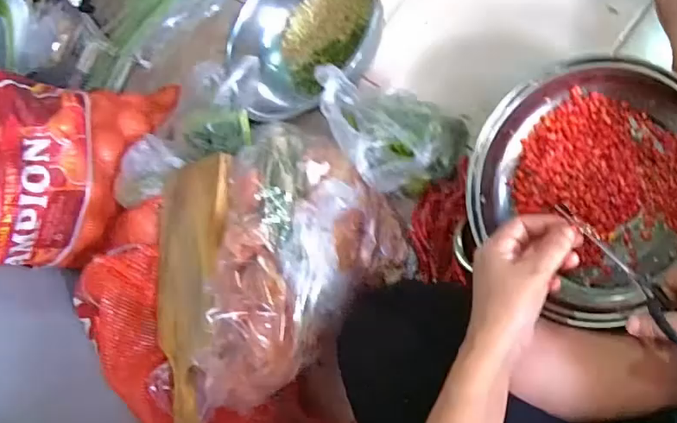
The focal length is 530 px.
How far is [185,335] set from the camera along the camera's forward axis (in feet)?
2.027

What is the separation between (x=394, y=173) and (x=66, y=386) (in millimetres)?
506

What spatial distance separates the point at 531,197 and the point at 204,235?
1.176 ft

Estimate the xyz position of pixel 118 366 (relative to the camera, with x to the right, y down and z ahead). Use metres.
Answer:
(-0.297, 0.187, 0.633)

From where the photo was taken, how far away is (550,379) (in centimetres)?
41.3

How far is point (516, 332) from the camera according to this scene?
0.383 m

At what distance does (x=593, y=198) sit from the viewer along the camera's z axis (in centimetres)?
49.5

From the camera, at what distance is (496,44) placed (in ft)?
1.967

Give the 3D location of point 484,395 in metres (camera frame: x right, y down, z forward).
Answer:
(0.109, 0.141, 0.377)

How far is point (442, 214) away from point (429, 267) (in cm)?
6.2

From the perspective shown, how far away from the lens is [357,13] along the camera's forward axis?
0.707 m

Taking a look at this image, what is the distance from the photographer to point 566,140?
52.4 centimetres

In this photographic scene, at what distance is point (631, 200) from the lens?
0.483 meters

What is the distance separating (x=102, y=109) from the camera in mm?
759

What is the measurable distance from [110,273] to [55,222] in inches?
5.47

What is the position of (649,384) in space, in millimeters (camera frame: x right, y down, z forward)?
(273, 153, 394)

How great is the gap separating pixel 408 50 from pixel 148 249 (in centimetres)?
42.4
